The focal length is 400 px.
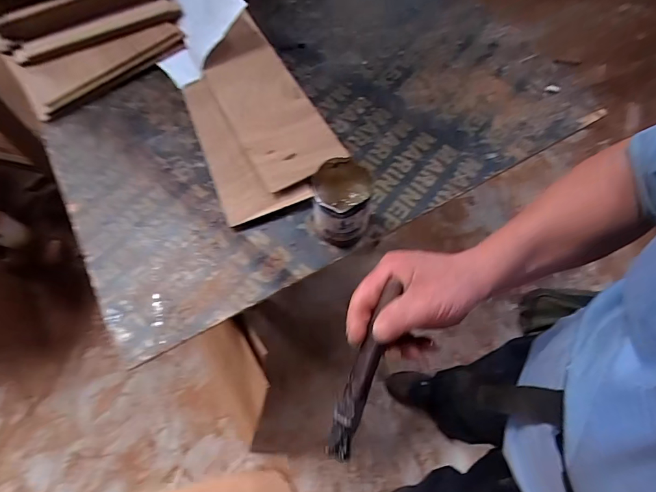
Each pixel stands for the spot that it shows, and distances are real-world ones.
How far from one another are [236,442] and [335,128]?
0.96 meters

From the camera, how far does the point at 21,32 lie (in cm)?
73.5

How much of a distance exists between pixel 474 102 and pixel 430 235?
2.416ft

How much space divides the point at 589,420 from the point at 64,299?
5.033 feet

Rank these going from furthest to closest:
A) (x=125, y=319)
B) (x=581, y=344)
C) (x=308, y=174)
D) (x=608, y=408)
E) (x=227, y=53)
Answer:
(x=227, y=53), (x=308, y=174), (x=125, y=319), (x=581, y=344), (x=608, y=408)

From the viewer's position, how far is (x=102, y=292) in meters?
0.59

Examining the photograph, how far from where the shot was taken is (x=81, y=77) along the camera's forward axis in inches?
29.62

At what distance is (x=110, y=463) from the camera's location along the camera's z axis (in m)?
1.16

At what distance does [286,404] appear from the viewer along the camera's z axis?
3.949ft

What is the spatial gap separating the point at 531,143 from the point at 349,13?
455 millimetres

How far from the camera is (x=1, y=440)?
1.18m

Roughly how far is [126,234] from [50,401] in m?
0.93

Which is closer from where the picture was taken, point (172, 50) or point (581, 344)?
point (581, 344)

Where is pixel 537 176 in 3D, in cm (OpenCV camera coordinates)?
(81.2, -26.8, 156.6)

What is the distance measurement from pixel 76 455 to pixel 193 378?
375mm

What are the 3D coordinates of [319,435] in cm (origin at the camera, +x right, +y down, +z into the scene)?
(-2.6, 55.5, 118.4)

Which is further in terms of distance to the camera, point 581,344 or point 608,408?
point 581,344

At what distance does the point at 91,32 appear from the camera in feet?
2.50

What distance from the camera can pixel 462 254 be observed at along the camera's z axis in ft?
1.13

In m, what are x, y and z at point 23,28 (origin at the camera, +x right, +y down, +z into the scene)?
(-0.553, -0.395, 0.733)

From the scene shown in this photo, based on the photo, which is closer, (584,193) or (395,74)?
(584,193)

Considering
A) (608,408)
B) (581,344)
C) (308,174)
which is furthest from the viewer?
(308,174)

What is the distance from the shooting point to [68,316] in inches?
53.28
